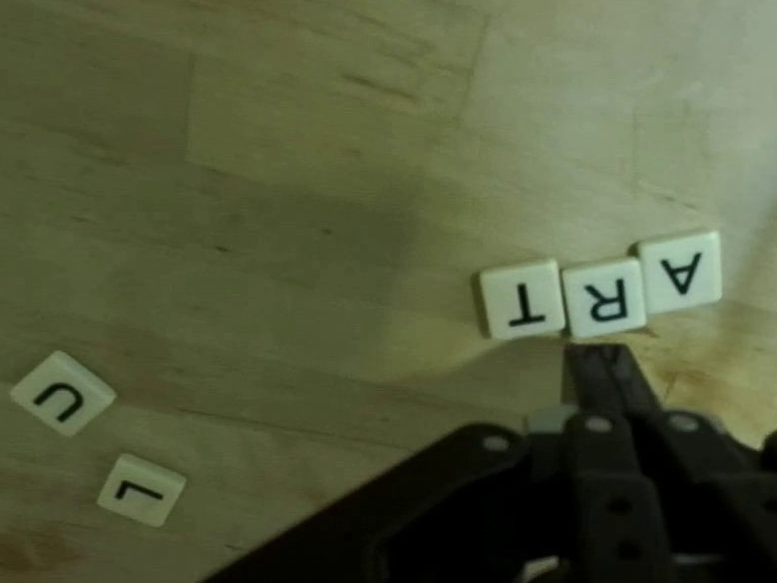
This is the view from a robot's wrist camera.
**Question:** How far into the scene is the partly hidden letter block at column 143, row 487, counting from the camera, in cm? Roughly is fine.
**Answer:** Estimated at 20 cm.

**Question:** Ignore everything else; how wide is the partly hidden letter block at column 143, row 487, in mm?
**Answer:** Close to 18 mm.

